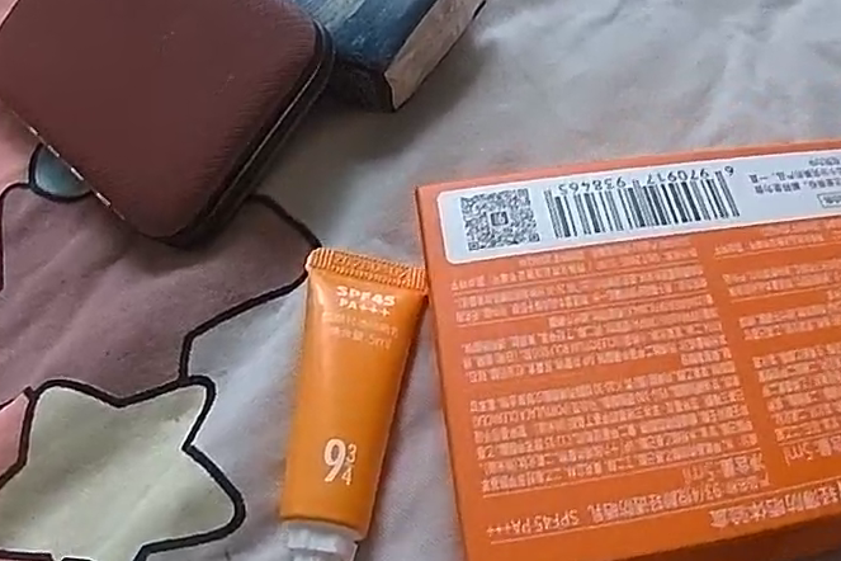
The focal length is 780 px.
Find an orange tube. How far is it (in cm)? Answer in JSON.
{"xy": [346, 402], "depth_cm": 13.6}
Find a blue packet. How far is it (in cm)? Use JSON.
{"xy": [374, 4], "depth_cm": 16.4}
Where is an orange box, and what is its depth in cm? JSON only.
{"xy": [710, 366], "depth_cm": 12.1}
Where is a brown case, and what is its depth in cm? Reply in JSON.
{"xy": [161, 72], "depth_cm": 16.1}
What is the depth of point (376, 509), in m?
0.14
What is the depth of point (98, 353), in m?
0.15
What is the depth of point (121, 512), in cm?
13.8
